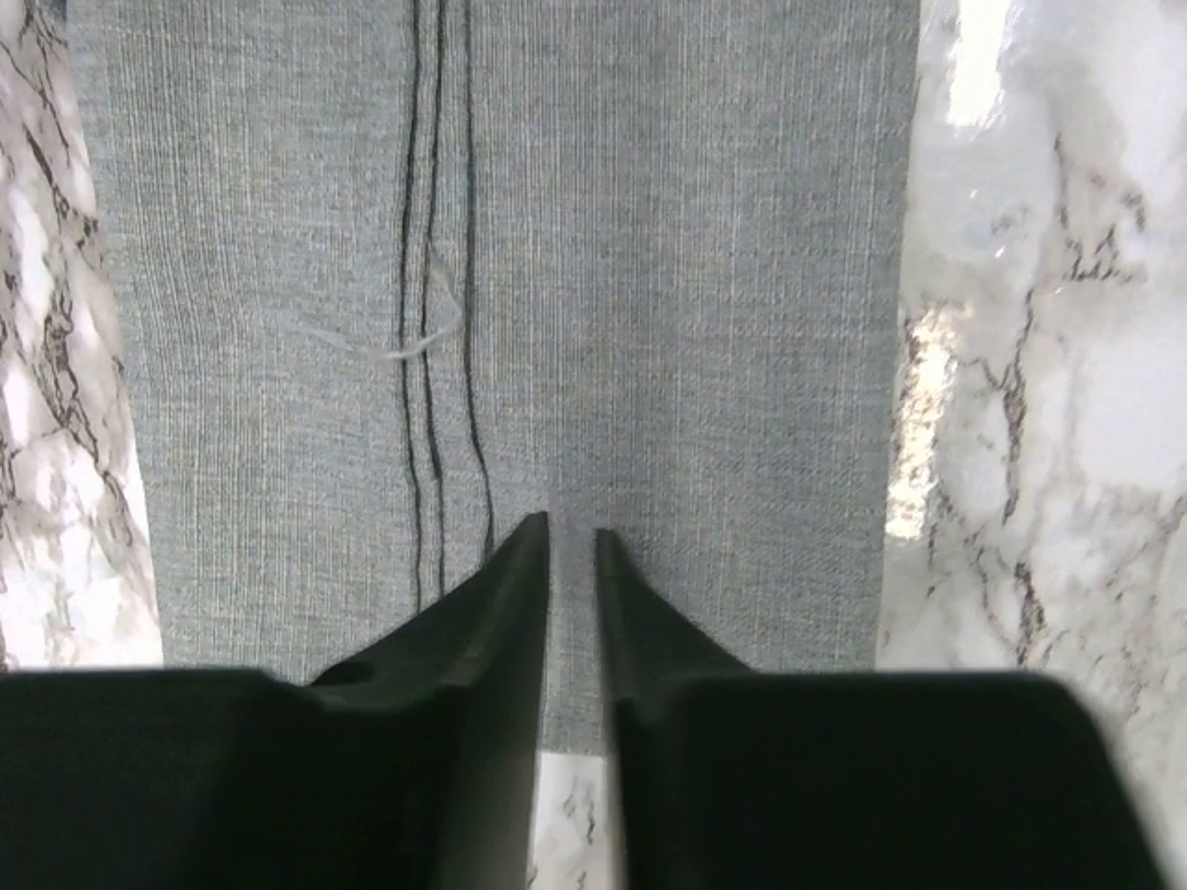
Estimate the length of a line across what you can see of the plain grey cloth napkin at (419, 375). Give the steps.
Actual span ≈ 17.3 cm
Endpoints: (128, 375), (891, 375)
Span in pixels = 891 - 128 = 763 px
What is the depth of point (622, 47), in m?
0.142
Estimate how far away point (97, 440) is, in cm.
18.8
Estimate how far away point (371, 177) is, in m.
0.151
